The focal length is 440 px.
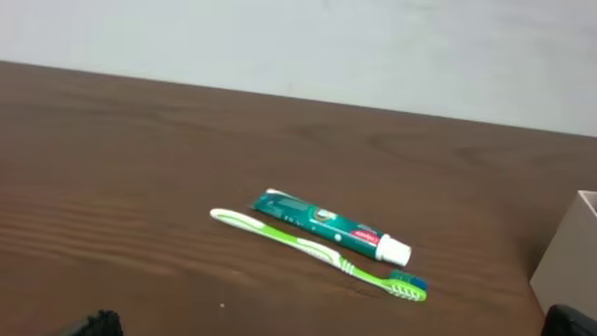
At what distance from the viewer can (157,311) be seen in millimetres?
294

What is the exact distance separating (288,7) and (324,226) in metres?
0.324

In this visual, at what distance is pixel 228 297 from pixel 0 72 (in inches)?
19.89

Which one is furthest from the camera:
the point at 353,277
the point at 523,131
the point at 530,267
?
the point at 523,131

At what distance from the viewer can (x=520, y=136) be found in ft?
1.894

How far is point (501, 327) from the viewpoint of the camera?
11.89 inches

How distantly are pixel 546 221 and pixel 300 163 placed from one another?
25.4cm

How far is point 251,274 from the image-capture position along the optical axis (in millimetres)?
328

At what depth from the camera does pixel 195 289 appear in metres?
0.312

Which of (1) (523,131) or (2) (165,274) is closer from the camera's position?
(2) (165,274)

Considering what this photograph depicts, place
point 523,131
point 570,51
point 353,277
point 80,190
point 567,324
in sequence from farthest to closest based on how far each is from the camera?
1. point 523,131
2. point 570,51
3. point 80,190
4. point 353,277
5. point 567,324

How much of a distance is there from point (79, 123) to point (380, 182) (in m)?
0.340

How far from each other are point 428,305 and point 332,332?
0.077 meters

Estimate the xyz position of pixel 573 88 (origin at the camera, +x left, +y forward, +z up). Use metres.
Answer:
(-0.369, 0.567, 0.107)

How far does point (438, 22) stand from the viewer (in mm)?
546

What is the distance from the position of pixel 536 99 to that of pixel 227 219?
1.505 ft

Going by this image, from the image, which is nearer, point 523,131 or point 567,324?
point 567,324

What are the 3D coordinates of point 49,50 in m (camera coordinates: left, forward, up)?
(0.345, 0.627, 0.163)

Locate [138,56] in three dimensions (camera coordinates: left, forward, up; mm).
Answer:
(219, 617, 154)

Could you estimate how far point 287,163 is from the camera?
46.7cm

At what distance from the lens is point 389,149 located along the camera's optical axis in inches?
20.24

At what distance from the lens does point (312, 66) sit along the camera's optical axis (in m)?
0.595

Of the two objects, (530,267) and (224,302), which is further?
(530,267)
